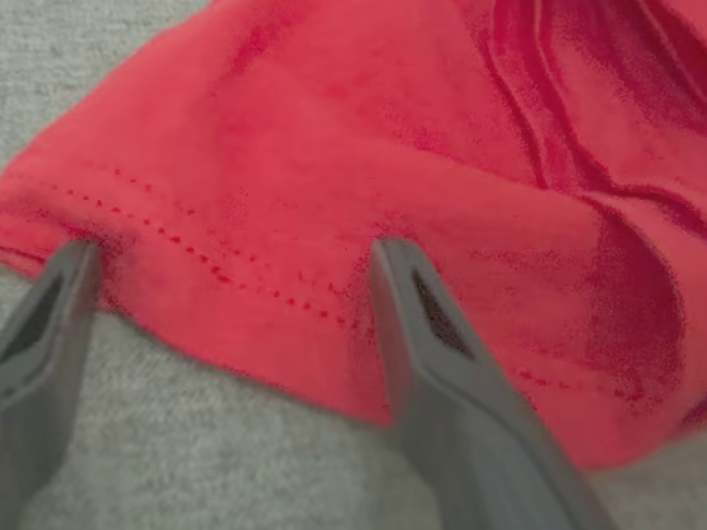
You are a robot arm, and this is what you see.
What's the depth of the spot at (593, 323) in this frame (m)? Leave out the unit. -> 0.115
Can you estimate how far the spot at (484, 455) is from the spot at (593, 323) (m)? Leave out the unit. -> 0.044
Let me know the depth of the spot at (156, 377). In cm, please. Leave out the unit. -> 9.6
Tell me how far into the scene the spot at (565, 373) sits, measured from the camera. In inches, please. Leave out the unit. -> 4.4
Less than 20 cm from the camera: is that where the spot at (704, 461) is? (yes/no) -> Yes.
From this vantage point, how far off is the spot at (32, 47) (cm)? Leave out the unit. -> 12.5
